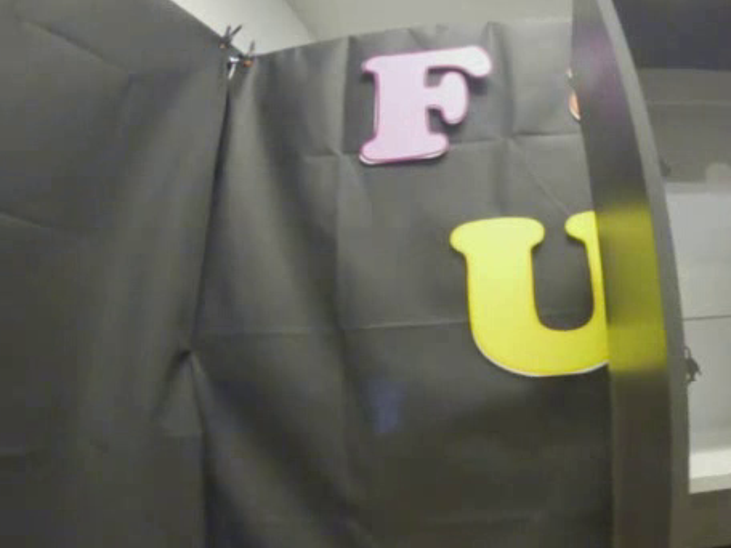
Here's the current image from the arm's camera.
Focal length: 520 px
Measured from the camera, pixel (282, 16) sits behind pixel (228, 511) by 1572 millimeters.
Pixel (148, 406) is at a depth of 818 millimeters.
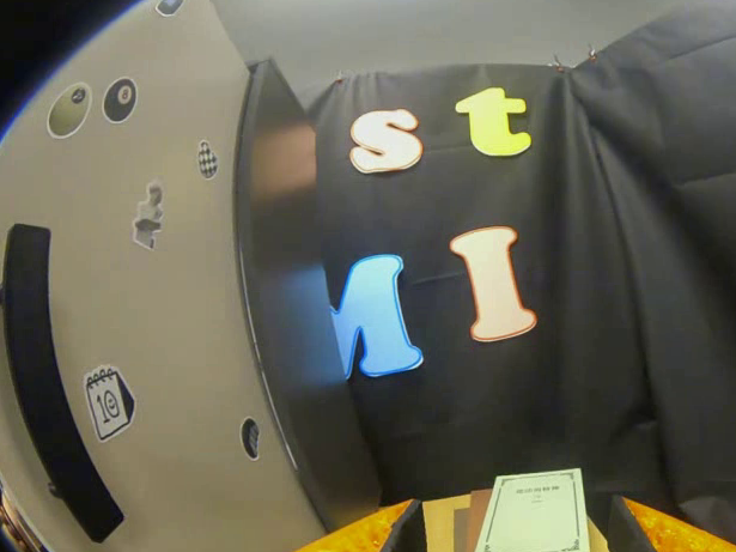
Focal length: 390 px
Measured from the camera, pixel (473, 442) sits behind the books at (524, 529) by 404 millimeters.
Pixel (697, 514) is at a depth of 392 millimeters.
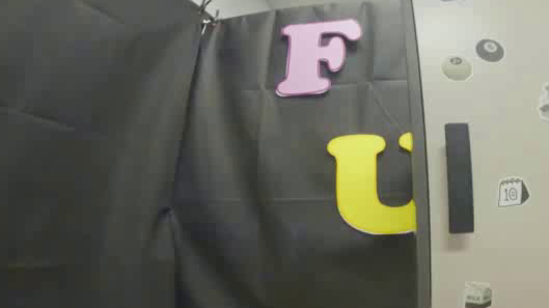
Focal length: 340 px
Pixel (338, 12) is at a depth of 1216 millimeters.
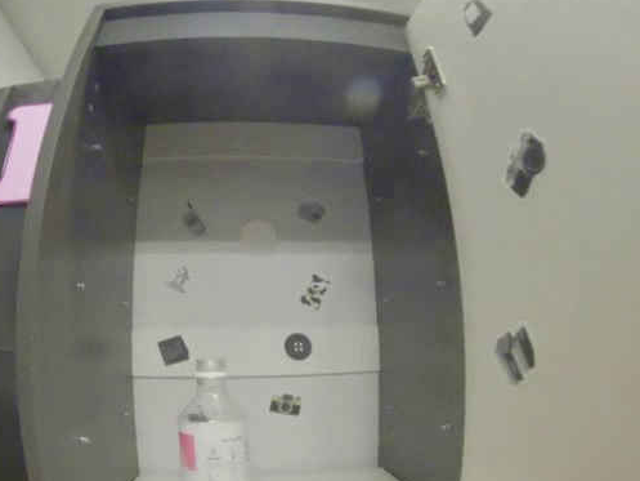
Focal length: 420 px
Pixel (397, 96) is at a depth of 554 millimeters.
